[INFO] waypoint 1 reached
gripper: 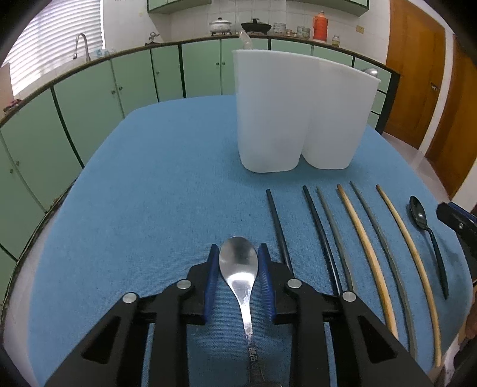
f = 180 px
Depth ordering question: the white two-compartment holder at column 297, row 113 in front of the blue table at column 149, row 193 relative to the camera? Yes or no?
Yes.

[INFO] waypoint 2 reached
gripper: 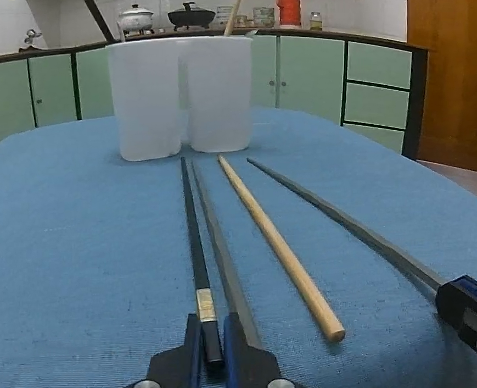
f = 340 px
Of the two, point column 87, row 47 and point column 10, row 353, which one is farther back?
Ranking point column 87, row 47 and point column 10, row 353 by depth, the farther comes out as point column 87, row 47.

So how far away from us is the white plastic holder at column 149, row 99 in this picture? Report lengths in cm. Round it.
In this image, the depth of the white plastic holder at column 149, row 99 is roughly 31 cm.

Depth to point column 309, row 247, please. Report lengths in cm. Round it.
From the look of it, point column 309, row 247 is 19 cm from the camera.

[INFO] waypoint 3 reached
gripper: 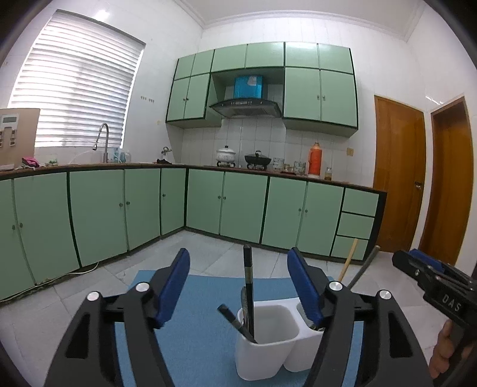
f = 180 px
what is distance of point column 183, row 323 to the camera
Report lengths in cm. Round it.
The z-distance from the camera to point column 183, row 323 is 29 cm.

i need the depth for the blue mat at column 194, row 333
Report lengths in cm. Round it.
The blue mat at column 194, row 333 lies at roughly 26 cm from the camera.

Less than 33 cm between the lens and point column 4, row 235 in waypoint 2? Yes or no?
Yes.

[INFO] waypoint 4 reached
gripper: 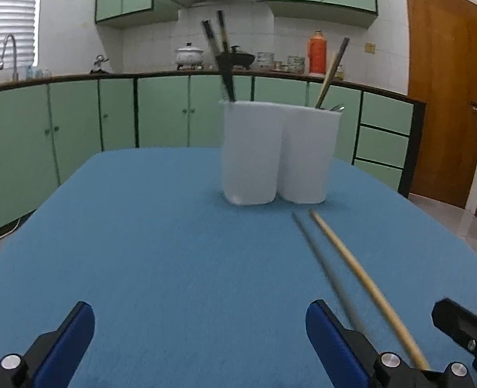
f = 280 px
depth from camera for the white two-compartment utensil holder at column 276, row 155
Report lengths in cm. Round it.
Measured from the camera, the white two-compartment utensil holder at column 276, row 155 is 33 cm away.

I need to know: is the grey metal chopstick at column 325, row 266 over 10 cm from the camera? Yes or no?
Yes.

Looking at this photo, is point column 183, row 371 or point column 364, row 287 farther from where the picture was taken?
In this photo, of point column 183, row 371 and point column 364, row 287, the more distant one is point column 364, row 287.

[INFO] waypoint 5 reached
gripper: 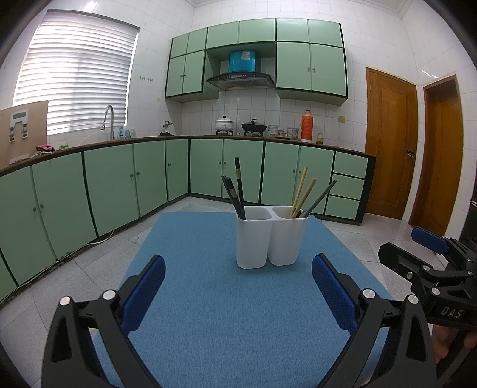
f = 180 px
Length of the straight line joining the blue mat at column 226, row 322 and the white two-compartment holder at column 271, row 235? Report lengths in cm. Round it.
The blue mat at column 226, row 322 and the white two-compartment holder at column 271, row 235 are 19 cm apart.

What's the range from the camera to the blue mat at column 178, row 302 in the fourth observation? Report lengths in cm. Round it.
The blue mat at column 178, row 302 in the fourth observation sits 17 cm from the camera.

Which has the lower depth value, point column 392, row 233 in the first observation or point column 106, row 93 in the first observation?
Measured from the camera, the closer of point column 392, row 233 in the first observation and point column 106, row 93 in the first observation is point column 392, row 233 in the first observation.

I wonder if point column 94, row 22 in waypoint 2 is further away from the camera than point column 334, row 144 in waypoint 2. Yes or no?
Yes.

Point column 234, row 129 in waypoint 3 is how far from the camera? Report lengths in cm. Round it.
The distance from the camera to point column 234, row 129 in waypoint 3 comes out to 228 cm.

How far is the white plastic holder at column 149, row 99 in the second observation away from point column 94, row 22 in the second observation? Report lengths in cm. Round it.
Going straight from the white plastic holder at column 149, row 99 in the second observation to point column 94, row 22 in the second observation covers 257 cm.

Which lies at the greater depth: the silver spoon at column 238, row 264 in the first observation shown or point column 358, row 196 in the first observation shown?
Given the silver spoon at column 238, row 264 in the first observation shown and point column 358, row 196 in the first observation shown, the farther one from the lens is point column 358, row 196 in the first observation shown.

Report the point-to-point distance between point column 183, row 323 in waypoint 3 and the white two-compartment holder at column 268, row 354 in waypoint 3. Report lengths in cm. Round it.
The white two-compartment holder at column 268, row 354 in waypoint 3 lies at a distance from point column 183, row 323 in waypoint 3 of about 20 cm.

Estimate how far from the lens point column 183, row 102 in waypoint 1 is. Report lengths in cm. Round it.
The camera sees point column 183, row 102 in waypoint 1 at a depth of 35 cm.

